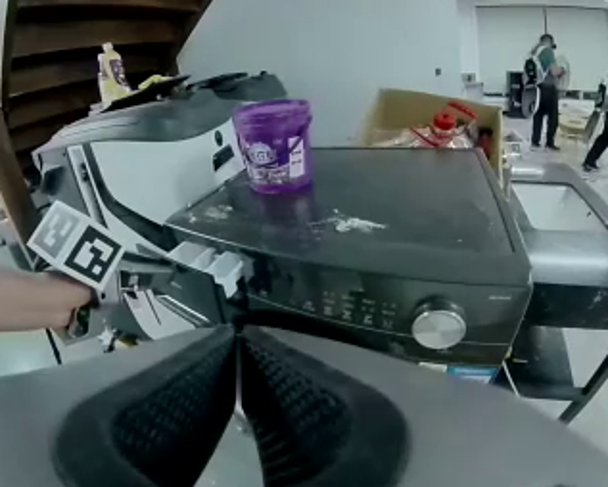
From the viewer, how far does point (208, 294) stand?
0.438m

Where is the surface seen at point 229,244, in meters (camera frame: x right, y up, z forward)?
(-0.119, -0.003, 0.456)

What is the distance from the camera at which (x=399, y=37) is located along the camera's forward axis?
53.20 inches

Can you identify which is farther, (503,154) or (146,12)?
(146,12)

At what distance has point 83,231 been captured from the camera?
0.247 meters

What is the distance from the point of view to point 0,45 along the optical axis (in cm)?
63.5

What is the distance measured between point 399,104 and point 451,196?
0.934m

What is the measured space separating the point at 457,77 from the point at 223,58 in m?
1.676

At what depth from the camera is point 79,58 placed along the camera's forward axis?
1.202 metres

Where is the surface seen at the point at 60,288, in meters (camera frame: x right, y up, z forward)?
(-0.265, -0.062, 0.252)

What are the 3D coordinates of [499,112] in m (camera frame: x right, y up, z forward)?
(0.882, 0.525, 1.108)

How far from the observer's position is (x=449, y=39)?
162.0 cm

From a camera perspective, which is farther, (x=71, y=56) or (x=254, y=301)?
(x=71, y=56)

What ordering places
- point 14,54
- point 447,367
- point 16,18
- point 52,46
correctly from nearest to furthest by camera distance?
point 447,367
point 16,18
point 14,54
point 52,46

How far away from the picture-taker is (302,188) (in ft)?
2.027

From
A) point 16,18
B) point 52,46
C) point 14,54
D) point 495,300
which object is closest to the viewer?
point 495,300

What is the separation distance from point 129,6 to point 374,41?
1.427 m

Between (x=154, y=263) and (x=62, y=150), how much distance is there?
68.8 centimetres

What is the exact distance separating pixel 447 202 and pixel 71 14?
6.054 feet

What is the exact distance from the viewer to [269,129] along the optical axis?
0.524 meters

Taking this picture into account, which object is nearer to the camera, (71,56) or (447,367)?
(447,367)

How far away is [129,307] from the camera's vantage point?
985 millimetres

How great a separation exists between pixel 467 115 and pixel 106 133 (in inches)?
45.47
